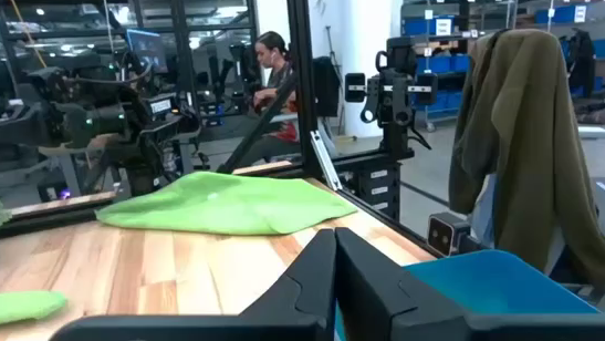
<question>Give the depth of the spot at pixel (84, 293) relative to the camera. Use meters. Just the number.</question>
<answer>0.446</answer>
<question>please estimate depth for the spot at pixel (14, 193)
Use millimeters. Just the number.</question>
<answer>3382</answer>
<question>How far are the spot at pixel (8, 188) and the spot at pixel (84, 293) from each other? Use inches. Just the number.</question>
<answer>160.0</answer>
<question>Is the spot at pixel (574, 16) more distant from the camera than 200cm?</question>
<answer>yes</answer>
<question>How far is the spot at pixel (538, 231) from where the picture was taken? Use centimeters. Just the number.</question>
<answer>105.6</answer>
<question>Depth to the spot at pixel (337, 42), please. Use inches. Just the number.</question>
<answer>169.4</answer>
